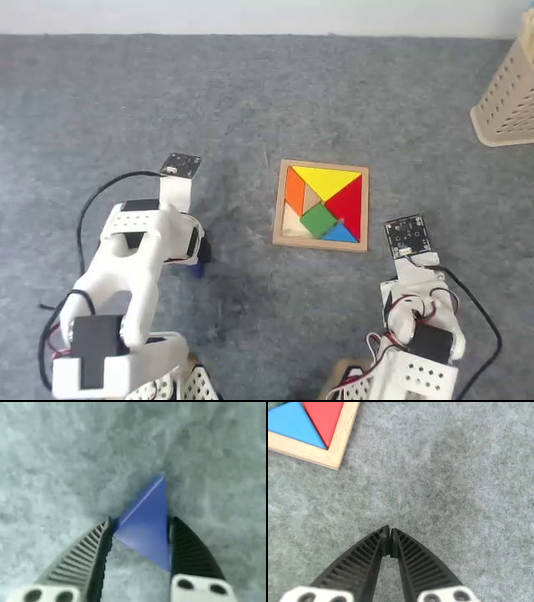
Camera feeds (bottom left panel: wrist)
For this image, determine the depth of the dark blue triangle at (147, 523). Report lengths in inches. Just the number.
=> 4.4
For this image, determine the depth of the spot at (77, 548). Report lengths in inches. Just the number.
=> 3.8
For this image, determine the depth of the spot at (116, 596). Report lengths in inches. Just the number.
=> 5.6
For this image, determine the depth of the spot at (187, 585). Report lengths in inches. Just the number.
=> 3.0
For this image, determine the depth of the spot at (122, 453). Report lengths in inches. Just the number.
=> 3.9
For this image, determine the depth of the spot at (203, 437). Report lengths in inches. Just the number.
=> 3.8
